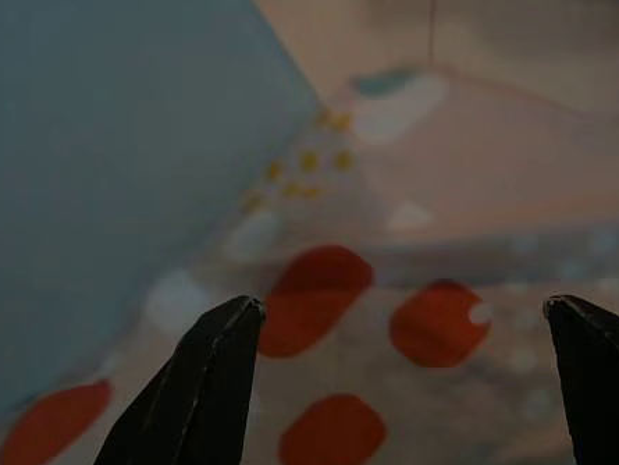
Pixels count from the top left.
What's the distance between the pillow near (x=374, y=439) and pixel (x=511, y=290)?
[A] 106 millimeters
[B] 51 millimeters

A

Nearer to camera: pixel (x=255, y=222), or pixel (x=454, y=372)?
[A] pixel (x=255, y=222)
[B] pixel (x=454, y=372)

B

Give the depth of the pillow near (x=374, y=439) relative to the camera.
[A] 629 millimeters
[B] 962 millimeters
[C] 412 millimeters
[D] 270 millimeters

D

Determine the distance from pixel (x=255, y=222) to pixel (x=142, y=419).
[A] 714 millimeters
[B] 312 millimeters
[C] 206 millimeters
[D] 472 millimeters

B

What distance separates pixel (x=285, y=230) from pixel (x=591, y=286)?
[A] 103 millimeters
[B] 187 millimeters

B

